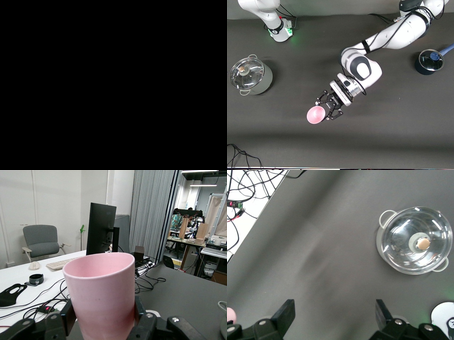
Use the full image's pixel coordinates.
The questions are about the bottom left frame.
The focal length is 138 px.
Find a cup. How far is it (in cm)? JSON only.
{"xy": [103, 293], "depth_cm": 9.7}
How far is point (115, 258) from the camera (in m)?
0.15
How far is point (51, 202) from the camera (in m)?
2.08
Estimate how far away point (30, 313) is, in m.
0.57
